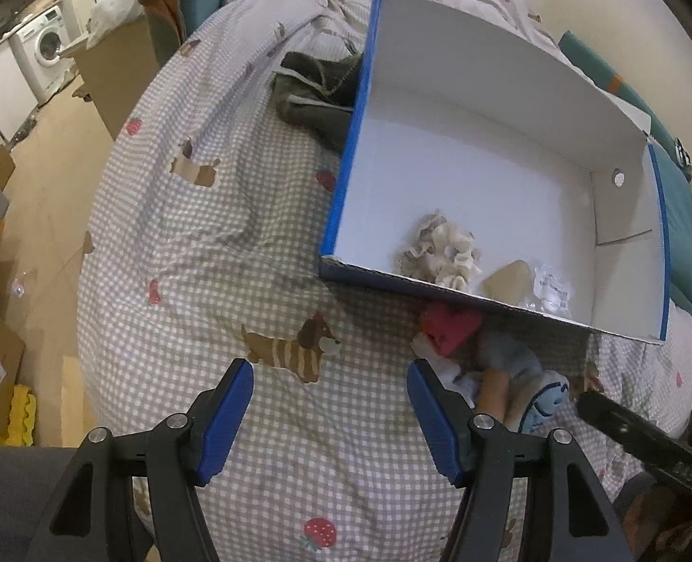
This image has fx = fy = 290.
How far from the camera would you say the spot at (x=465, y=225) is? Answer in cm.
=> about 25.8 centimeters
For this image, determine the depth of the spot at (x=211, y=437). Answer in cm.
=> about 6.8 centimeters
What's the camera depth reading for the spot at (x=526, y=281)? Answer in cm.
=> about 24.8 centimeters
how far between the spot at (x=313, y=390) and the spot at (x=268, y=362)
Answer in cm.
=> about 3.8 centimeters
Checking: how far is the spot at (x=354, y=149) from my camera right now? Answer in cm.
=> about 13.7 centimeters
